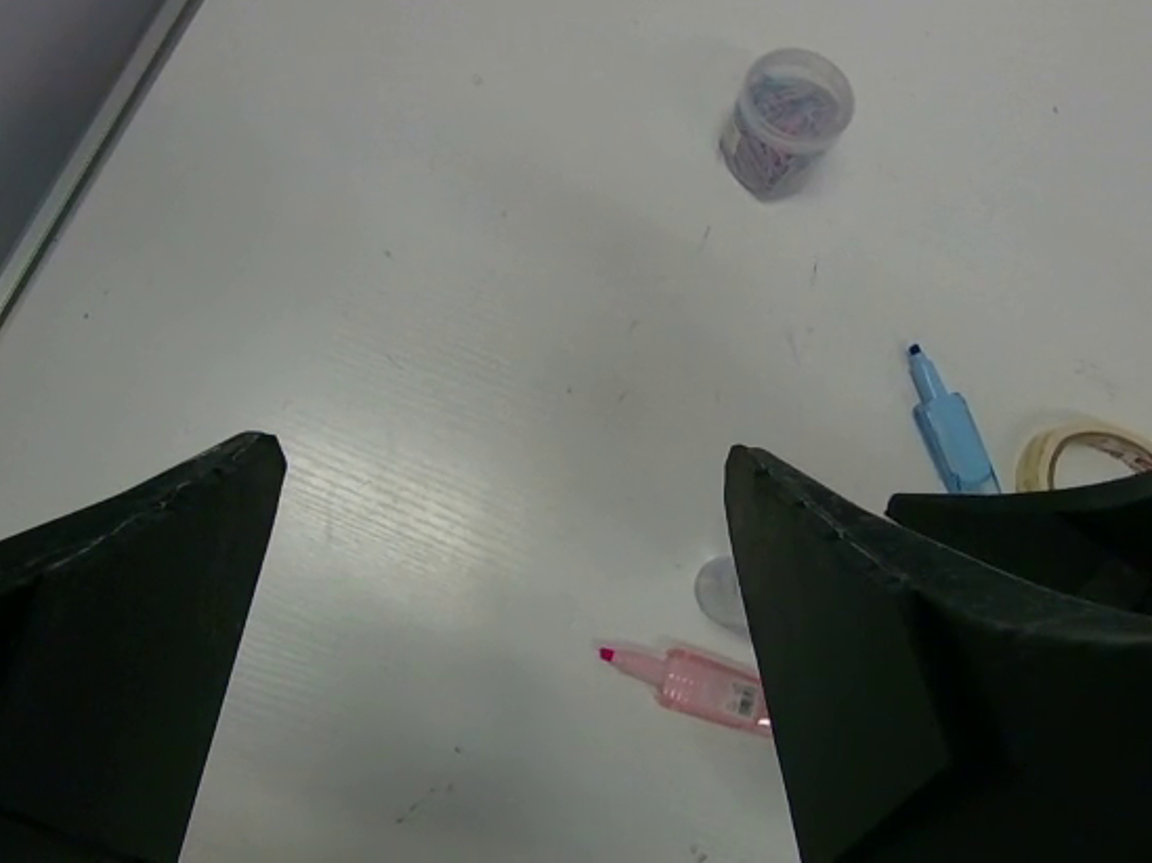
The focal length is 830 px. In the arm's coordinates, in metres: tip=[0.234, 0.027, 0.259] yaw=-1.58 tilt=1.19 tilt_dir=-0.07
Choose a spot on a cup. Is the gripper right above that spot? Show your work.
Cup: pixel (785, 120)
Where the gripper would land: (439, 561)
Gap right in the image ~ 0.167 m
Gap up in the image ~ 0.222 m
Image right, in the arm's axes = (cos(yaw), sin(yaw)) = (cos(-1.58), sin(-1.58)) = (-0.009, -1.000)
Image up, in the arm's axes = (-sin(yaw), cos(yaw)) = (1.000, -0.009)
Move = gap right * image right + gap up * image up = 0.167 * (-0.009, -1.000) + 0.222 * (1.000, -0.009) = (0.220, -0.169) m
Target = tip + move = (0.234, 0.027) + (0.220, -0.169) = (0.454, -0.142) m
Length of the move = sqrt(0.220**2 + (-0.169)**2) = 0.277 m
Lined up (within 0.02 m)? 0.277 >= 0.02, so no
